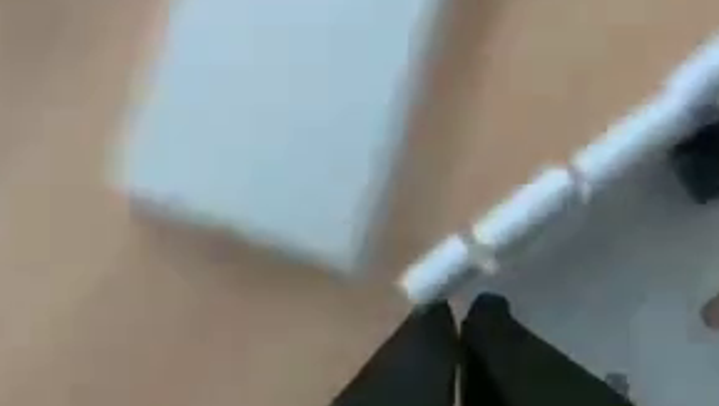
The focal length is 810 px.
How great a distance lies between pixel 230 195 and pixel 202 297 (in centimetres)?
1.9

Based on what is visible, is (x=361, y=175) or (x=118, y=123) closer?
(x=361, y=175)

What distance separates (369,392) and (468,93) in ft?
0.244

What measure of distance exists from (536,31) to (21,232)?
0.347ft

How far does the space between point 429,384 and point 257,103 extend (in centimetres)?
7.9

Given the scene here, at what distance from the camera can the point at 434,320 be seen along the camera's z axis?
10.1 centimetres

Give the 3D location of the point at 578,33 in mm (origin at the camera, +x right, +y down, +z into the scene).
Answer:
(37, -29, 136)

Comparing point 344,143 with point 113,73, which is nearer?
point 344,143

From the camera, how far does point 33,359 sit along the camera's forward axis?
0.154 meters

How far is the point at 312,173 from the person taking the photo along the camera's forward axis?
14.0 cm

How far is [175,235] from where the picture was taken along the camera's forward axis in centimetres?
15.1

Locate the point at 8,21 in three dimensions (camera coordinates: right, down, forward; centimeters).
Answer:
(-7.4, -3.8, 17.1)

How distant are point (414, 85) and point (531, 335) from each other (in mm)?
60

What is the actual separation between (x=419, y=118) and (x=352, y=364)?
4.4cm

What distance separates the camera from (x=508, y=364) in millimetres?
85

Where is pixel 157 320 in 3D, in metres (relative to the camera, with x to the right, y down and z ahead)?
(-0.037, 0.021, 0.148)

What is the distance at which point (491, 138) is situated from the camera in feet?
0.450

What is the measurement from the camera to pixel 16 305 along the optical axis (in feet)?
0.516

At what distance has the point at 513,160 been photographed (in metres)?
0.135

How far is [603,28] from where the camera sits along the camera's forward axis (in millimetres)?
135

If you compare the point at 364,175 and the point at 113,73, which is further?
the point at 113,73
